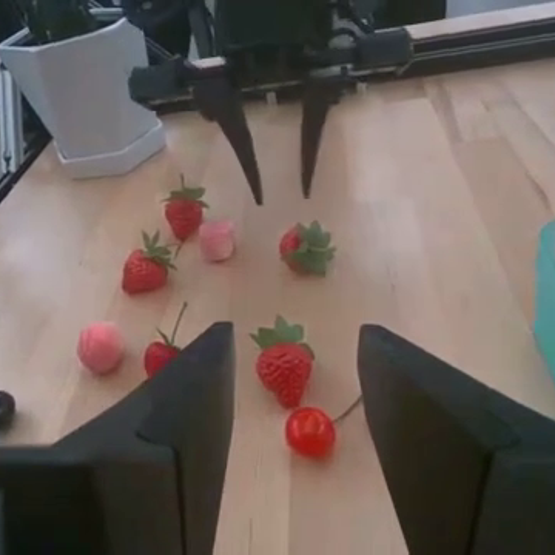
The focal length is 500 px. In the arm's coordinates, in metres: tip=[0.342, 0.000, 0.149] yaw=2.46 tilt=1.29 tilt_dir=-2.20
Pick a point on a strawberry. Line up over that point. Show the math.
Strawberry: pixel (285, 370)
Spot straight below the gripper: below the image
Offset right in the image ≈ -0.014 m
Offset up in the image ≈ 0.115 m
Image right, in the arm's axes = (cos(yaw), sin(yaw)) = (cos(2.46), sin(2.46)) = (-0.777, 0.630)
Image up, in the arm's axes = (-sin(yaw), cos(yaw)) = (-0.630, -0.777)
Move = offset right × image right + offset up × image up = -0.014 × (-0.777, 0.630) + 0.115 × (-0.630, -0.777) = (-0.062, -0.098) m
Target = tip + move = (0.342, 0.000) + (-0.062, -0.098) = (0.280, -0.098) m
Distance to move = √((-0.062)² + (-0.098)²) = 0.116 m
Already lined up (within 0.02 m)? 0.116 ≥ 0.02, so no
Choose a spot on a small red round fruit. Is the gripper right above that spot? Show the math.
Small red round fruit: pixel (310, 432)
Spot straight below the gripper: below the image
Offset right in the image ≈ -0.005 m
Offset up in the image ≈ 0.077 m
Image right, in the arm's axes = (cos(yaw), sin(yaw)) = (cos(2.46), sin(2.46)) = (-0.777, 0.630)
Image up, in the arm's axes = (-sin(yaw), cos(yaw)) = (-0.630, -0.777)
Move = offset right × image right + offset up × image up = -0.005 × (-0.777, 0.630) + 0.077 × (-0.630, -0.777) = (-0.045, -0.063) m
Target = tip + move = (0.342, 0.000) + (-0.045, -0.063) = (0.297, -0.063) m
Distance to move = √((-0.045)² + (-0.063)²) = 0.077 m
Lined up (within 0.02 m)? 0.077 ≥ 0.02, so no
